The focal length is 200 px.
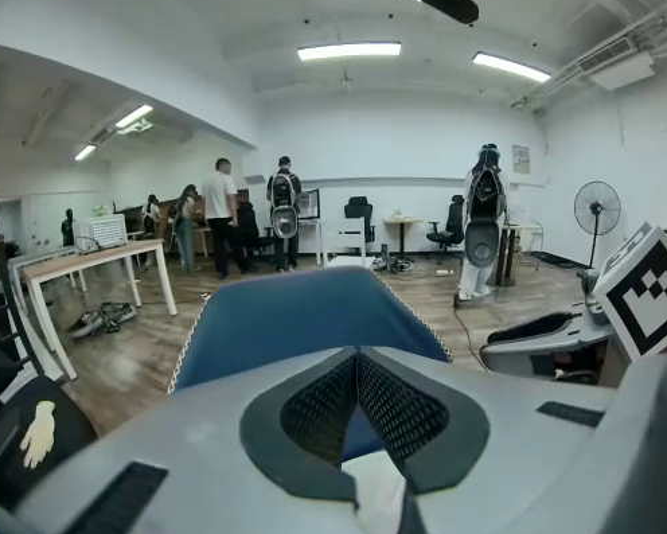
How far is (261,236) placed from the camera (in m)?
3.63

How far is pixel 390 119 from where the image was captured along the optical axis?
2.78 m

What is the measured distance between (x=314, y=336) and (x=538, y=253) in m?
4.85

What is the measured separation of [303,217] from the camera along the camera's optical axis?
3.20m

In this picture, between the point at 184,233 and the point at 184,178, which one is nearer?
the point at 184,233

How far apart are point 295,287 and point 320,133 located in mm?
3541

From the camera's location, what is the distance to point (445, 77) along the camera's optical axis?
2.11 m

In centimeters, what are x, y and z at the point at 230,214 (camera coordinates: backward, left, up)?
(-256.4, 140.3, 68.8)

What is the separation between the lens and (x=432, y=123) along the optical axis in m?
2.69

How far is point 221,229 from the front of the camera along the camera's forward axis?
2586 millimetres

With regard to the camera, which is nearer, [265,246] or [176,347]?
[176,347]

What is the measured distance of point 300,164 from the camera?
3.22 metres

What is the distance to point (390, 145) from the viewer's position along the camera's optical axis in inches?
115.67

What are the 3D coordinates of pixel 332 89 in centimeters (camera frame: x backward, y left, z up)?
(-264.3, 6.6, 291.9)

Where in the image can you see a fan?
(597,207)

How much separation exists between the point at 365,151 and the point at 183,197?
3.03 meters

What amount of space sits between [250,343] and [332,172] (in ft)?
11.19
